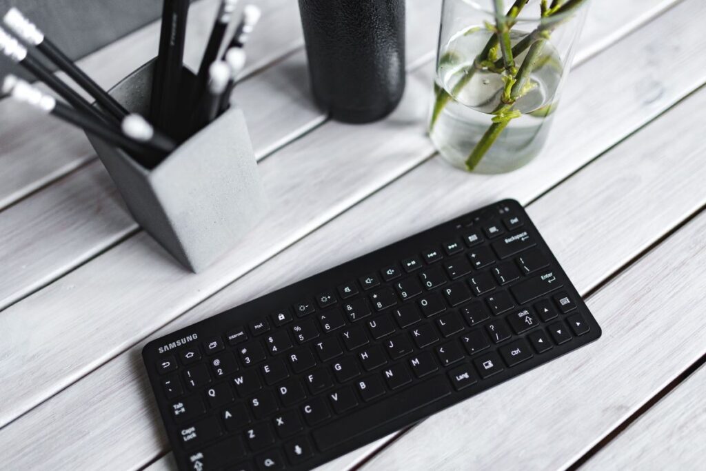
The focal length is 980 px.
The pencil holder located at x=188, y=181 appears at a camera distance of 558 millimetres.
The straight-line distance between the surface at x=217, y=149 and the pencil holder located at x=188, y=181 is 25 millimetres.
Taking depth into account, the keyboard key located at x=380, y=413 and the surface at x=4, y=357 are 237 millimetres apart.
The keyboard key located at x=380, y=413 is at a depth of 576 millimetres.
In this image, the depth of the surface at x=409, y=267 is roughly 621 millimetres.
Along the camera's viewing axis, the surface at x=543, y=256 is 623 millimetres out.
